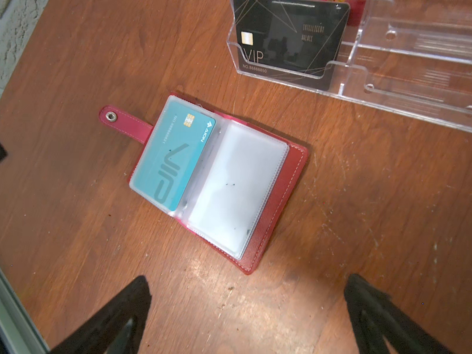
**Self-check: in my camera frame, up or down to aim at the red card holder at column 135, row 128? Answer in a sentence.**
Move the hand up.

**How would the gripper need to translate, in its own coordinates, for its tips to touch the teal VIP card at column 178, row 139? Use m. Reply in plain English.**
Approximately 0.061 m to the left, 0.030 m up and 0.119 m forward.

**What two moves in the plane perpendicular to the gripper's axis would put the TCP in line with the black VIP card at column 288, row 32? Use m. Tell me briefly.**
0.033 m to the right and 0.107 m up.

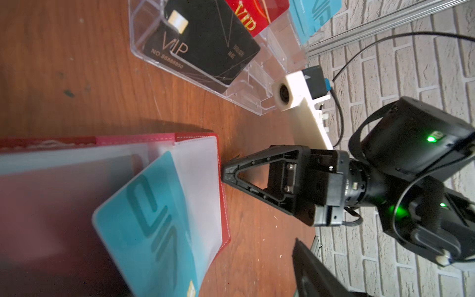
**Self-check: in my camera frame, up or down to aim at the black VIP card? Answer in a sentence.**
Move the hand up.

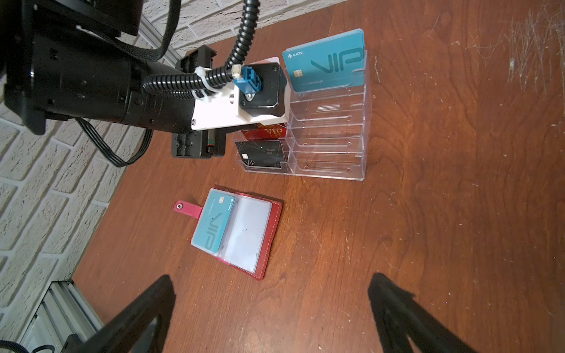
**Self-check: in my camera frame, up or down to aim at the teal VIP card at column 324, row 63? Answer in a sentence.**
Move the hand up.

